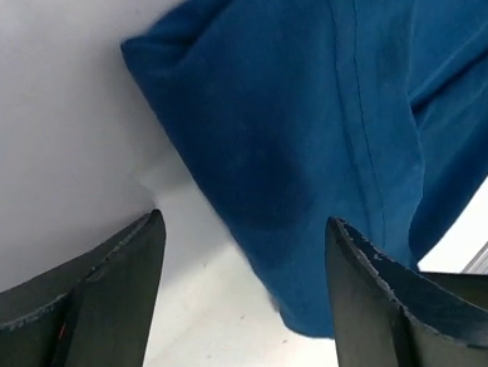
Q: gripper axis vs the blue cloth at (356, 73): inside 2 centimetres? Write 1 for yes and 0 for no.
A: 0
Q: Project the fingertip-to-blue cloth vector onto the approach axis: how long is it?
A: 3.1 centimetres
